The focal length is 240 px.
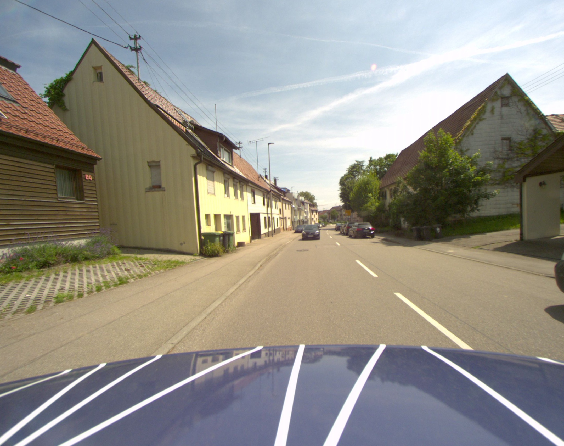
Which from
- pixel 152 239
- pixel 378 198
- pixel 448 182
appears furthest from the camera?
pixel 378 198

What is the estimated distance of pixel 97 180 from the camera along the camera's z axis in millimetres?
10918

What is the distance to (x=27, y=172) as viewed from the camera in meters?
7.08

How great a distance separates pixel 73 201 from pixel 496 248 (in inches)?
649

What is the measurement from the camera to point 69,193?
8.45 metres

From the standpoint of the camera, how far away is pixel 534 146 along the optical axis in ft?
49.1

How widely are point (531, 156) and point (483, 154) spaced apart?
3138 mm

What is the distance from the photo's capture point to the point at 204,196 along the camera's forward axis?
11.4 metres

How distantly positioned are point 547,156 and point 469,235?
6706 mm

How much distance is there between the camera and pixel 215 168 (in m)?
12.7

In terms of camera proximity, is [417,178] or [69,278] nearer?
[69,278]

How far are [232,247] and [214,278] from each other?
5798mm

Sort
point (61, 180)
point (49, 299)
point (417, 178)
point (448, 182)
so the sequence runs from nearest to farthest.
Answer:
point (49, 299) → point (61, 180) → point (448, 182) → point (417, 178)

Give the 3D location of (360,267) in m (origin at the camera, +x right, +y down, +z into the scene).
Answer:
(2.88, 1.62, 8.32)

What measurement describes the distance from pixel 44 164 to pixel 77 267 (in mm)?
3100

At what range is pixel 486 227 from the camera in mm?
14502

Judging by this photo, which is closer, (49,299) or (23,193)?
(49,299)

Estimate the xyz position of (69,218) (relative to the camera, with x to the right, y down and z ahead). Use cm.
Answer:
(-662, -13, 814)

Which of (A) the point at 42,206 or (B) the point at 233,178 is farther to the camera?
(B) the point at 233,178

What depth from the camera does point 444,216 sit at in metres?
15.0

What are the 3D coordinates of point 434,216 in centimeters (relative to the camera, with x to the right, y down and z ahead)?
(1186, -52, 1743)

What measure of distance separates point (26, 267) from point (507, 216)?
24057 millimetres

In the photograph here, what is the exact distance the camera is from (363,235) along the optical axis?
2064cm
